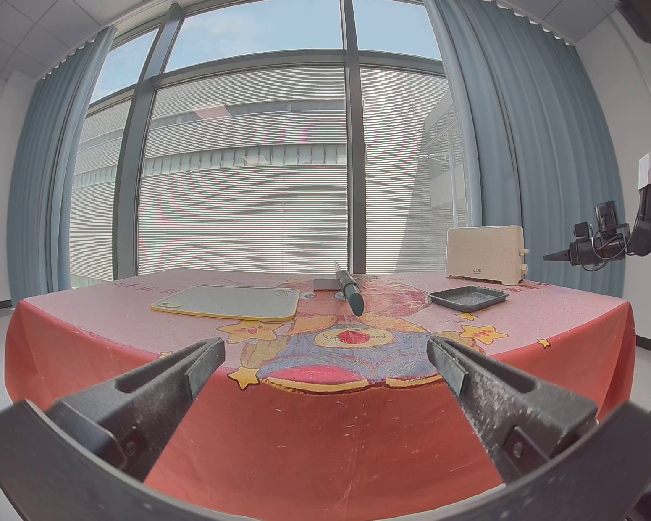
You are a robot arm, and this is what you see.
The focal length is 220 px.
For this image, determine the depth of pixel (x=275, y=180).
It's roughly 41.2 inches from the lens.
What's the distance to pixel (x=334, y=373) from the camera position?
Approximately 7.3 inches.
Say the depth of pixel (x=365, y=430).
Estimated at 6.7 inches.
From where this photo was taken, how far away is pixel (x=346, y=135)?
It's roughly 40.2 inches from the lens.
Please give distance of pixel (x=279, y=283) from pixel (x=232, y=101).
Looks like 46.4 inches.
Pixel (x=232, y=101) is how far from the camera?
Close to 40.5 inches.
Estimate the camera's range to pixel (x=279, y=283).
22.9 inches or so.
